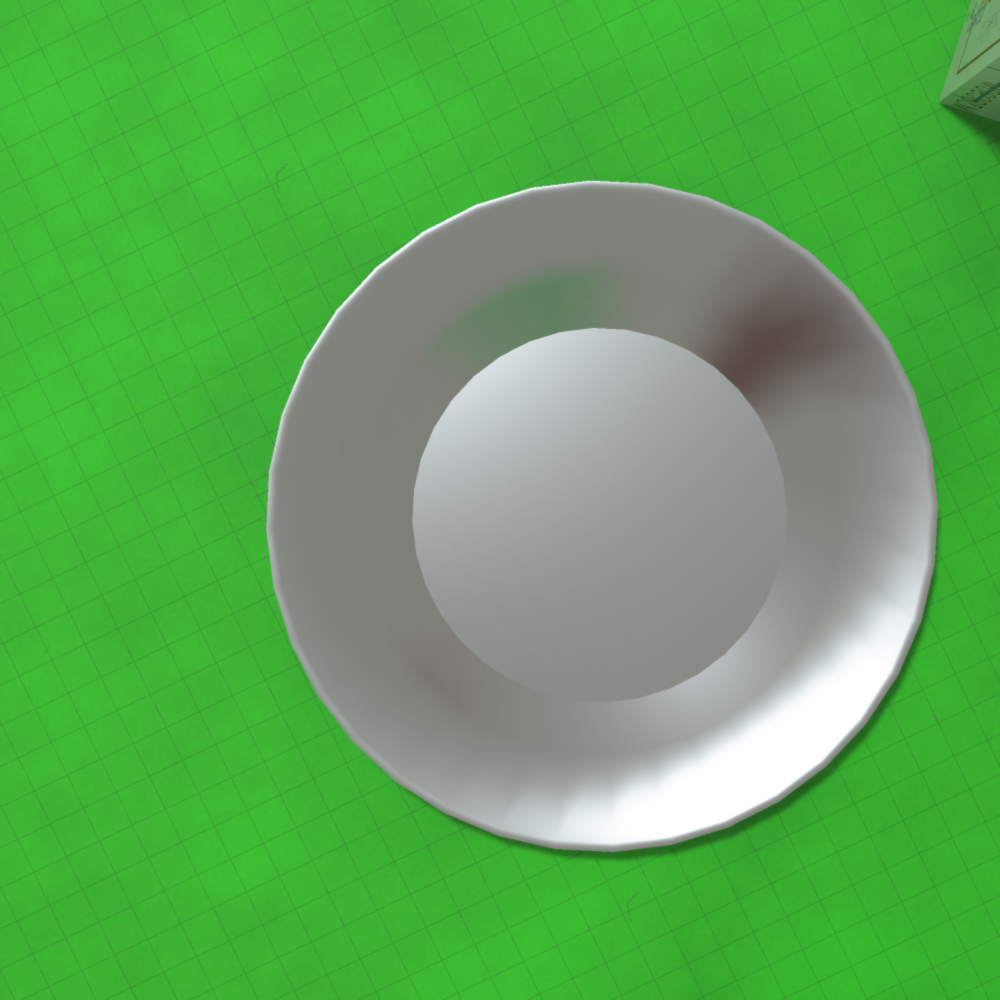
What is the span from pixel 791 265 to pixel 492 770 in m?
0.186

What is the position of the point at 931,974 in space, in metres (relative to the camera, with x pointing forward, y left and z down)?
(0.753, -0.141, 0.155)

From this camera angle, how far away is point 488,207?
2.372ft

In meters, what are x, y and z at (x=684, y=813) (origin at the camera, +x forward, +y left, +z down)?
(0.731, -0.059, 0.100)

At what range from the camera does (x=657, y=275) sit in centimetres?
73.5

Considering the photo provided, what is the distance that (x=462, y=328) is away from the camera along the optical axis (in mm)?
737

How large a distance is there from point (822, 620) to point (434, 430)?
13.9 centimetres

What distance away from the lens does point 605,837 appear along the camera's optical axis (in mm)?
730

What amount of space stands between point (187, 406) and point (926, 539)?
0.241m

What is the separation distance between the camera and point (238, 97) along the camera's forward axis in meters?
0.744

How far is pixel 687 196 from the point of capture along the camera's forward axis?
0.723m

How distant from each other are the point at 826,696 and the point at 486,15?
244 millimetres

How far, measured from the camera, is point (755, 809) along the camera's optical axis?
2.391ft

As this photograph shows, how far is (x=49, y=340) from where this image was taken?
29.40 inches
